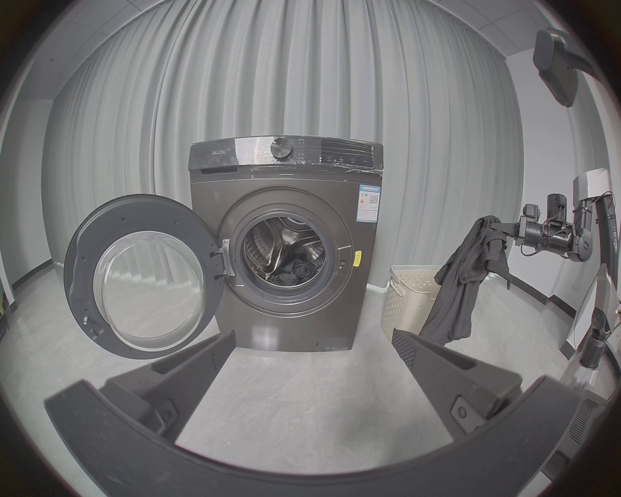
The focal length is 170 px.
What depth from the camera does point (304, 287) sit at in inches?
24.93

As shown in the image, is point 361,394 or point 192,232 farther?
point 361,394

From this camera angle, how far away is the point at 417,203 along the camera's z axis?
1.031 meters

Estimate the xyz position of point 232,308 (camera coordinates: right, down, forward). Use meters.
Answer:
(-0.304, 0.235, 0.596)

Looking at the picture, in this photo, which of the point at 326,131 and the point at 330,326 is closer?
the point at 330,326

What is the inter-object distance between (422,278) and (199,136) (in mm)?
1564

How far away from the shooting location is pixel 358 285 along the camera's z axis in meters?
0.577

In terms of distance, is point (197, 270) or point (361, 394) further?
point (361, 394)

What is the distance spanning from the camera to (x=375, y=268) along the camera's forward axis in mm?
1221

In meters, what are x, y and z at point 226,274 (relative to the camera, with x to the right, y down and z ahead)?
(-0.302, 0.096, 0.562)

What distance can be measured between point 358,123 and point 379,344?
4.164ft

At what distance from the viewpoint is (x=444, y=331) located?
392mm

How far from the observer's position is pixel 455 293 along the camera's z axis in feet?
1.207

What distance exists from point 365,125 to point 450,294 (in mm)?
1005

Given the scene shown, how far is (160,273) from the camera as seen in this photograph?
0.341 metres

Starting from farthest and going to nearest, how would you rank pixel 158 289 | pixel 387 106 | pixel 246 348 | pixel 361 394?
pixel 387 106 → pixel 246 348 → pixel 361 394 → pixel 158 289

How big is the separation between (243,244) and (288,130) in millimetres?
778

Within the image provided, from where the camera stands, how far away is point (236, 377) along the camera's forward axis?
0.547 meters

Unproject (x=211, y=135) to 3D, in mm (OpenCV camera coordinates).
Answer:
(-603, -683, 811)

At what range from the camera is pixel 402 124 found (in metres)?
0.839

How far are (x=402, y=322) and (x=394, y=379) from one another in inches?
10.05

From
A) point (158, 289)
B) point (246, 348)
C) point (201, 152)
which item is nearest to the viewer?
point (158, 289)

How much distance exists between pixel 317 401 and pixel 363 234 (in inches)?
24.73
